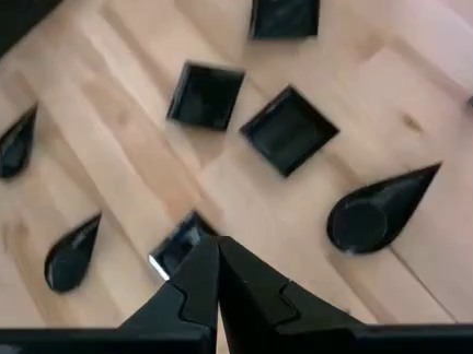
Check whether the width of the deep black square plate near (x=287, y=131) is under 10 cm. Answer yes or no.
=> Yes.
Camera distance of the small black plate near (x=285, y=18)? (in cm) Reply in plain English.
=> The small black plate near (x=285, y=18) sits about 33.6 cm away.
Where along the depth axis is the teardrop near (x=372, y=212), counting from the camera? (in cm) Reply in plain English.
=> Its depth is about 28.1 cm.
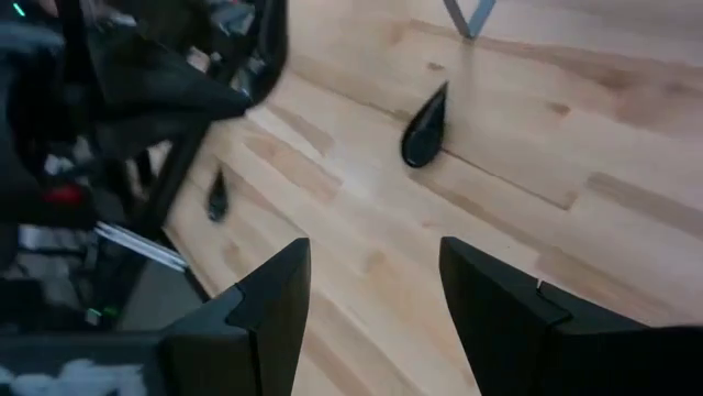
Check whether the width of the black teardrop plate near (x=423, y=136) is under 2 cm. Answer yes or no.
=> No.
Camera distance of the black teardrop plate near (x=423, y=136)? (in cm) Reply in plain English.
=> The black teardrop plate near (x=423, y=136) sits about 39.7 cm away.
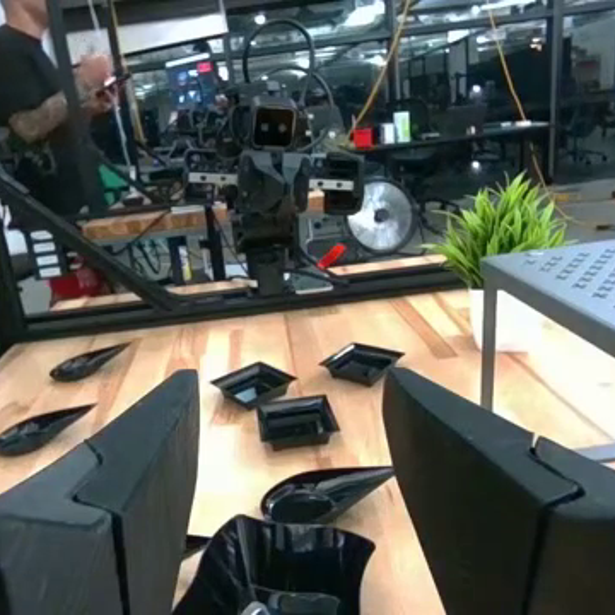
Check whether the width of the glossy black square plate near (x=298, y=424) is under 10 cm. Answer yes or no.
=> Yes.
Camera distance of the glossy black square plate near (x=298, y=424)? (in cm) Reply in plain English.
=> The glossy black square plate near (x=298, y=424) sits about 45.4 cm away.
